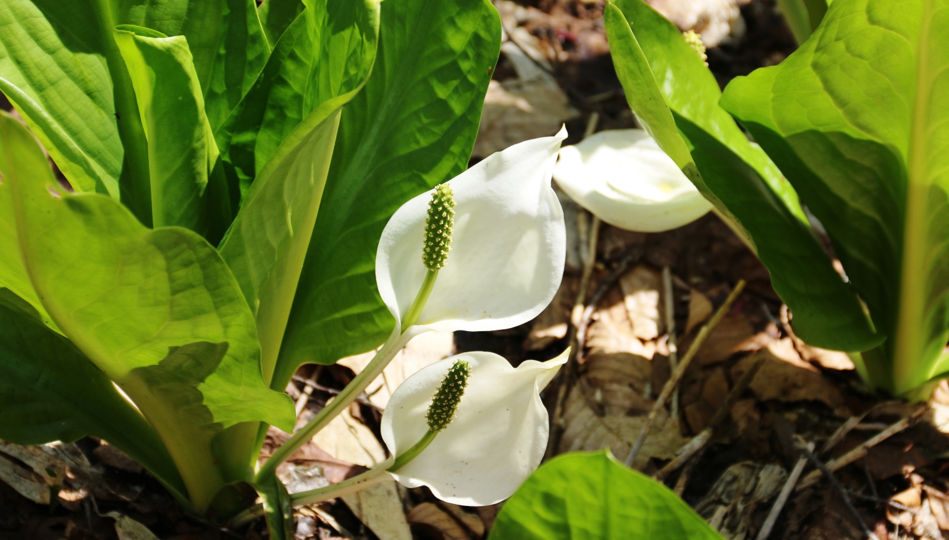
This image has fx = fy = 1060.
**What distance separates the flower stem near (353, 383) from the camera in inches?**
19.2 inches

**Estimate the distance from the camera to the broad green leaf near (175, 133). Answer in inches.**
17.7 inches

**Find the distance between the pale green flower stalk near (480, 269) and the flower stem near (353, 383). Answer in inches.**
3.1 inches

